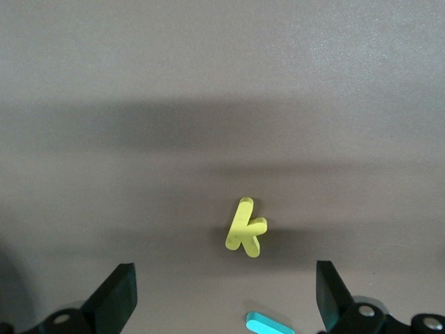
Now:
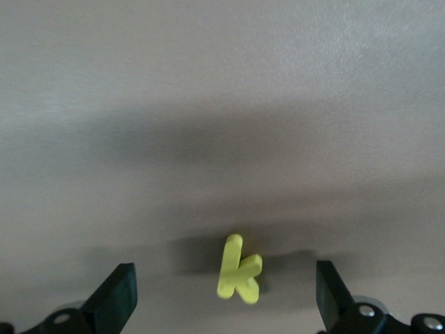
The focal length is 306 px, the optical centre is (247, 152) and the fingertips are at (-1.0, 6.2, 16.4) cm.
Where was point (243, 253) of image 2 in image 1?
[253, 214]
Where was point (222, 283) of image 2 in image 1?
[230, 237]
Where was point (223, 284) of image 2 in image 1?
[231, 238]
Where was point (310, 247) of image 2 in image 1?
[308, 216]
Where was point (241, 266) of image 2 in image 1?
[250, 225]
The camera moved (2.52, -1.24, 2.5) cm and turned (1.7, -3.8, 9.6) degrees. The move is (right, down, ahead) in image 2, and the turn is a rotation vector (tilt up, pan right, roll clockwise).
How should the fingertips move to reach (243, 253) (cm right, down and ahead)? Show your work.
Match in image 1: (253, 214)
Lens distortion: small
Corrected for the turn = (253, 214) rotated by (-1.7, 3.8, -9.6) degrees = (285, 220)
Shift in x = 285 - 243 = 42 px
Pixels from centre = 285 - 247 = 38 px
Depth = (focal length * move right - pixels from centre * move ahead) / shift = (306 * 2.52 - 38 * 2.5) / 42 = (771.12 - 95) / 42 = 676.12 / 42 = 16.1 cm
Right of the camera = (x - centre x) * depth / focal length = (243 - 247) * 16.1 / 306 = -0.2 cm
Down from the camera = (y - centre y) * depth / focal length = (253 - 152) * 16.1 / 306 = 5.3 cm
From the fingertips = (right, down, depth) - fingertips = (-0.2, 5.3, 16.1) - (-1.0, 6.2, 16.4) = (0.8, -0.9, -0.3) cm
Would closing now pinch that exact spot? yes
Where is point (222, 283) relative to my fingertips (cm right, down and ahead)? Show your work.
Match in image 1: (230, 237)
Lens distortion: small
Corrected for the turn = (230, 237) rotated by (-1.7, 3.8, -9.6) degrees = (265, 247)
Shift in x = 265 - 222 = 43 px
Pixels from centre = 265 - 247 = 18 px
Depth = (focal length * move right - pixels from centre * move ahead) / shift = (306 * 2.52 - 18 * 2.5) / 43 = (771.12 - 45) / 43 = 726.12 / 43 = 16.9 cm
Right of the camera = (x - centre x) * depth / focal length = (222 - 247) * 16.9 / 306 = -1.4 cm
Down from the camera = (y - centre y) * depth / focal length = (283 - 152) * 16.9 / 306 = 7.2 cm
From the fingertips = (right, down, depth) - fingertips = (-1.4, 7.2, 16.9) - (-1.0, 6.2, 16.4) = (-0.4, 1.0, 0.5) cm
Would closing now pinch that exact spot? maybe
